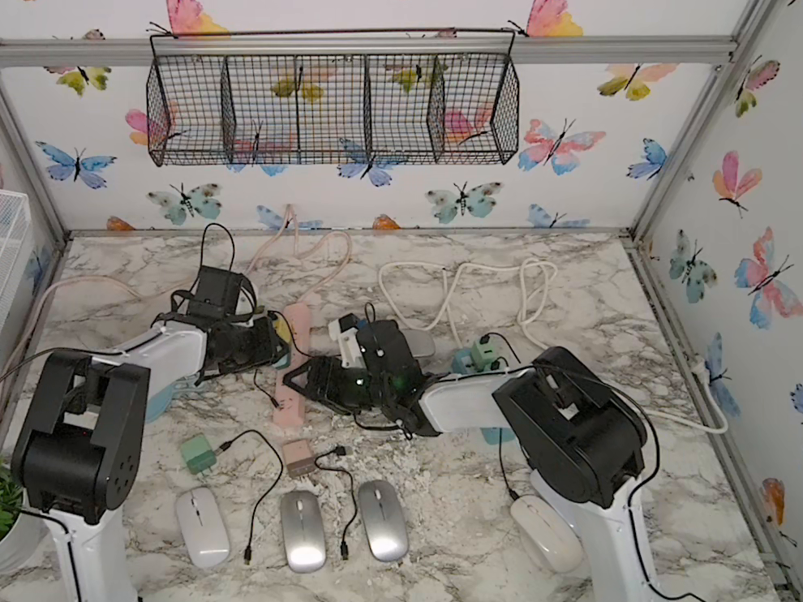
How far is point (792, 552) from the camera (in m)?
0.884
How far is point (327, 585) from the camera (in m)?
0.822
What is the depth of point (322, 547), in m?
0.842
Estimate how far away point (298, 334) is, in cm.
104.5
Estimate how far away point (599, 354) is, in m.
1.058
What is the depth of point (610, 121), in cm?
106.8
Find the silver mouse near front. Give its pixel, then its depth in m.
(302, 522), 0.849 m
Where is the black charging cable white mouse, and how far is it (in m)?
(248, 552), 0.845 m
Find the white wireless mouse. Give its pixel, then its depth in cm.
(203, 526), 84.6 cm
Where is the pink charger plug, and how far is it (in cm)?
(299, 456), 91.2 cm
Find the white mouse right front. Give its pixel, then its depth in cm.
(546, 533), 84.4 cm
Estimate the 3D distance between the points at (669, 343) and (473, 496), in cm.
49.7
